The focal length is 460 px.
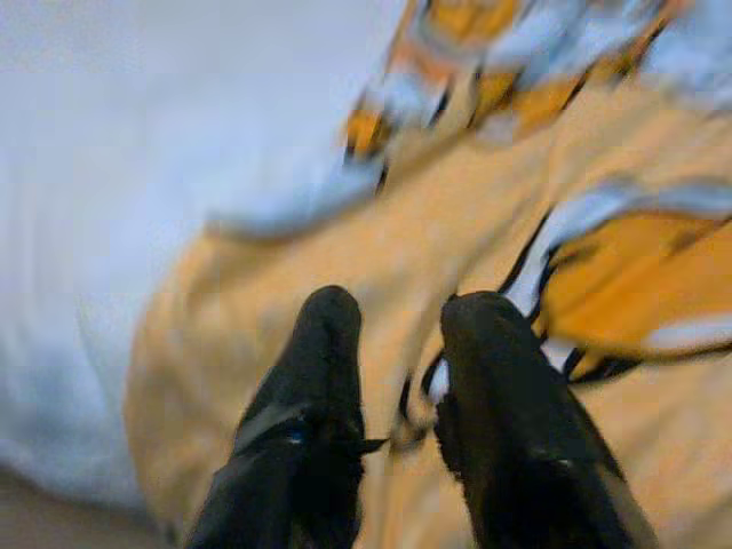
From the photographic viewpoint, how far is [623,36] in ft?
1.26

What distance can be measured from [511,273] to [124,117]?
34.3 centimetres

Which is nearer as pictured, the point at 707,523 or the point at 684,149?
the point at 707,523

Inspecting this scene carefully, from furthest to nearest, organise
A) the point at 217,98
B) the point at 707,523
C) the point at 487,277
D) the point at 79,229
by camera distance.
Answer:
1. the point at 217,98
2. the point at 79,229
3. the point at 487,277
4. the point at 707,523

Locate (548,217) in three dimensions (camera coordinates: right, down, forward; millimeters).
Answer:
(112, -32, 280)

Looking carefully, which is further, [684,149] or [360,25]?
[360,25]

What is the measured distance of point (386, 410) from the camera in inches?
9.40

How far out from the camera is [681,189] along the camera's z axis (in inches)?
10.87

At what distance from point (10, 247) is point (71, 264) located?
2.04 inches

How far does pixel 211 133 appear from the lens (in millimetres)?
368

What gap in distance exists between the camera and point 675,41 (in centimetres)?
37.6

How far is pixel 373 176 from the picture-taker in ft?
1.04

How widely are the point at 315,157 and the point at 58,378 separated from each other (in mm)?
225

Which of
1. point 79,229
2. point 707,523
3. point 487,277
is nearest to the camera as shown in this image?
point 707,523

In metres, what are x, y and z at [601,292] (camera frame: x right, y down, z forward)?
(0.128, 0.012, 0.246)

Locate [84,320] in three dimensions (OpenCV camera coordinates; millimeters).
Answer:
(-177, 32, 288)

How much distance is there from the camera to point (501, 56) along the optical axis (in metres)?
0.39

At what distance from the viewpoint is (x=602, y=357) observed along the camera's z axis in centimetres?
22.7

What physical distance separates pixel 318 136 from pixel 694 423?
0.29m

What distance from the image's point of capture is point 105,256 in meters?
0.30

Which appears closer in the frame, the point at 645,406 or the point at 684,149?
the point at 645,406

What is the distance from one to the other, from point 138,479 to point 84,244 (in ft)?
0.52
